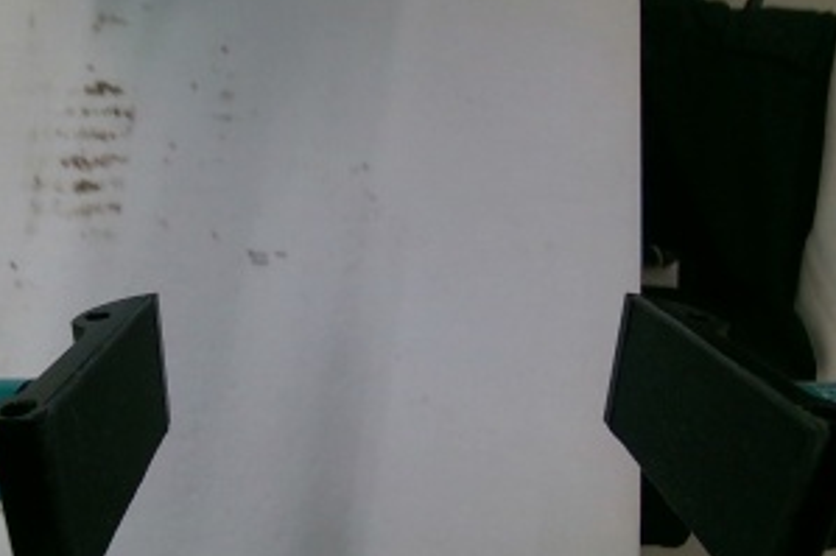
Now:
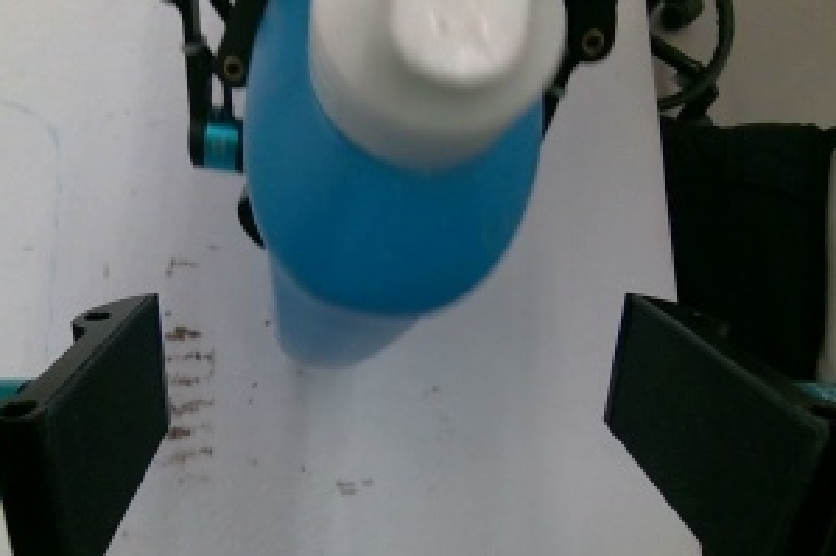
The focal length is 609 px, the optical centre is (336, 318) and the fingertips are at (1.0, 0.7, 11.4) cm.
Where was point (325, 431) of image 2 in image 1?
[243, 200]
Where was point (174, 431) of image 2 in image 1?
[85, 186]
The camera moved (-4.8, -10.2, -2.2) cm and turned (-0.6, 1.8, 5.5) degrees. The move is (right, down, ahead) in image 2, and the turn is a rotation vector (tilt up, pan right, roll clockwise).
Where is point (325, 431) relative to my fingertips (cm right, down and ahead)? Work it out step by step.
Match in image 1: (243, 200)
Lens distortion: small
Without the rotation = (243, 200) rotated by (0.6, -1.8, -5.5) degrees = (212, 203)
Shift in y = 203 - 431 = -228 px
Pixels from centre = 203 - 318 = -115 px
Depth = (focal length × move down - pixels from centre × move ahead) / shift = (609 × (-10.2) - (-115) × (-2.2)) / (-228) = (-6211.8 - 253) / (-228) = -6464.8 / (-228) = 28.4 cm
Right of the camera = (x - centre x) × depth / focal length = (325 - 336) × 28.4 / 609 = -0.5 cm
Down from the camera = (y - centre y) × depth / focal length = (431 - 318) × 28.4 / 609 = 5.3 cm
Offset = (right, down, depth) - fingertips = (-0.5, 5.3, 28.4) - (1.0, 0.7, 11.4) = (-1.5, 4.6, 17.0) cm
Between the fingers? no
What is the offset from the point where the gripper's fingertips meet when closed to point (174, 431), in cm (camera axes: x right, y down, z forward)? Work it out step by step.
Match in image 1: (85, 186)
Lens distortion: small
Without the rotation = (85, 186) rotated by (0.6, -1.8, -5.5) degrees = (50, 203)
Shift in y = 203 - 431 = -228 px
Pixels from centre = 203 - 318 = -115 px
Depth = (focal length × move down - pixels from centre × move ahead) / shift = (609 × (-10.2) - (-115) × (-2.2)) / (-228) = (-6211.8 - 253) / (-228) = -6464.8 / (-228) = 28.4 cm
Right of the camera = (x - centre x) × depth / focal length = (174 - 336) × 28.4 / 609 = -7.6 cm
Down from the camera = (y - centre y) × depth / focal length = (431 - 318) × 28.4 / 609 = 5.3 cm
Offset = (right, down, depth) - fingertips = (-7.6, 5.3, 28.4) - (1.0, 0.7, 11.4) = (-8.6, 4.6, 17.0) cm
Between the fingers? no
